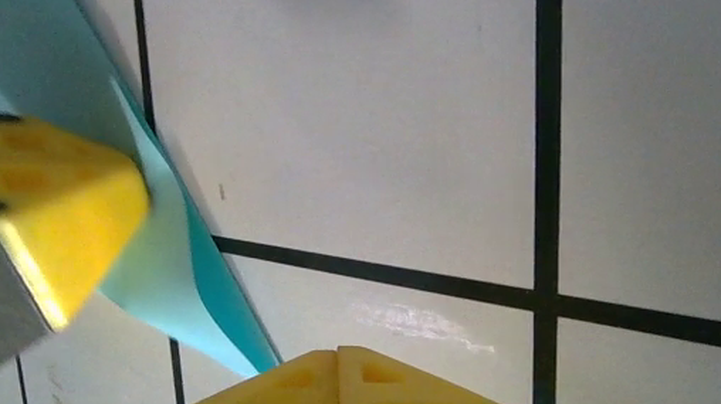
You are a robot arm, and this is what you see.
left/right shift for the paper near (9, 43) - 11 centimeters to the left
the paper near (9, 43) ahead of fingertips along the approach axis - 11 centimeters
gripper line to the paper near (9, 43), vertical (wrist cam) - 3 centimeters up
